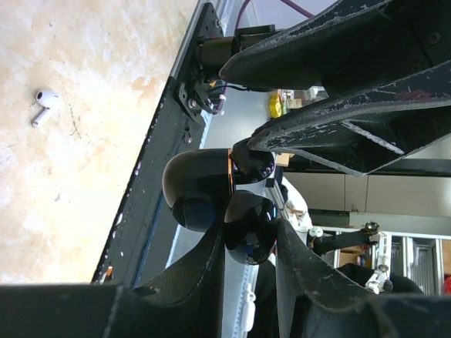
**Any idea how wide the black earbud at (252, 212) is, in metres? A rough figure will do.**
I'd say 0.02 metres.

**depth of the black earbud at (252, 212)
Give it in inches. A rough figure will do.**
About 5 inches.

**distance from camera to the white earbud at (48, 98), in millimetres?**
Close to 262 millimetres.

